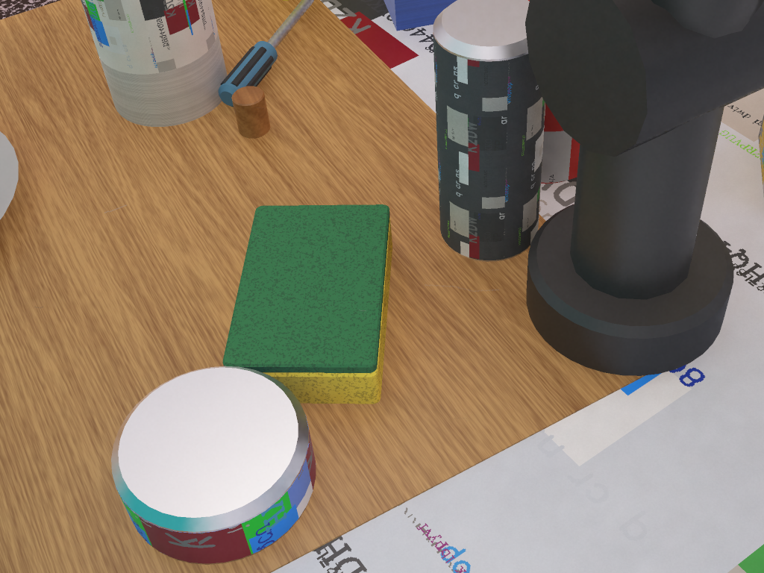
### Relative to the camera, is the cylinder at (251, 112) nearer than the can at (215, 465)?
no

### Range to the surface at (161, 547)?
16.8in

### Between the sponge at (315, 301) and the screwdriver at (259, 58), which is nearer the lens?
the sponge

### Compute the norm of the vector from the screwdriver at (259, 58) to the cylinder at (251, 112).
2.5in

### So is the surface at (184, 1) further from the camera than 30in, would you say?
no

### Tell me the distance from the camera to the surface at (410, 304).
20.7in

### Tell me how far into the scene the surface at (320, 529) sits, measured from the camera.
17.3in

